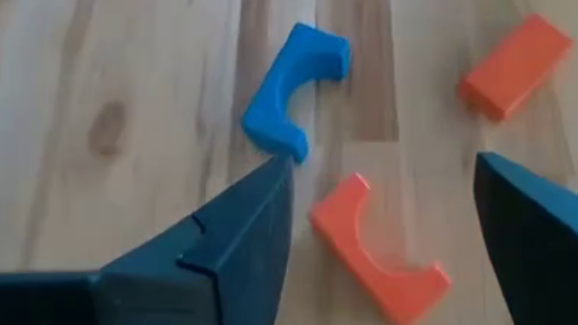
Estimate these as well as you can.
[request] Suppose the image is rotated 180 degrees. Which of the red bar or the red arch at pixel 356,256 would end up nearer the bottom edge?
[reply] the red bar
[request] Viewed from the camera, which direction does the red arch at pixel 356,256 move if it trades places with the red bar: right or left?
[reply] right
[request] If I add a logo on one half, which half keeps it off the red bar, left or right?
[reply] left
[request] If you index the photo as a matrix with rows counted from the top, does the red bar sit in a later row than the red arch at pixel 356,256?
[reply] no
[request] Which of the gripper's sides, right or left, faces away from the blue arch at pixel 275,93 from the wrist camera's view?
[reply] right
